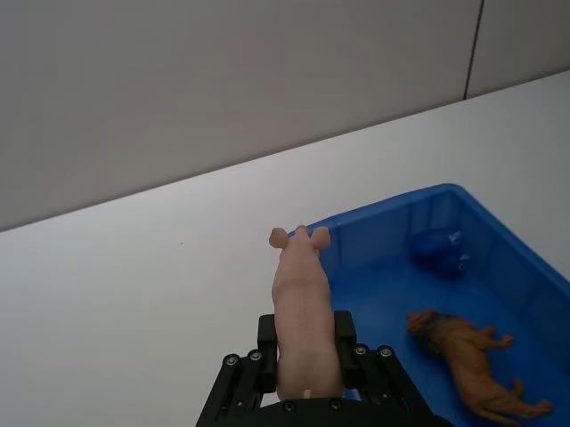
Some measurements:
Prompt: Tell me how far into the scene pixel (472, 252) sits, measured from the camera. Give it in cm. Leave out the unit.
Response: 31.7

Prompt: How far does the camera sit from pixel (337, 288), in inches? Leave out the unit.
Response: 13.1

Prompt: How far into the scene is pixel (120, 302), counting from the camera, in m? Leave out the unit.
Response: 0.358

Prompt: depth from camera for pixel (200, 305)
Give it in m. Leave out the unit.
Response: 0.346

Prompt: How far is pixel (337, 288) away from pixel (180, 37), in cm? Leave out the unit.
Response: 33.8

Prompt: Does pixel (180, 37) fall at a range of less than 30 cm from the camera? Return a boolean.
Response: False

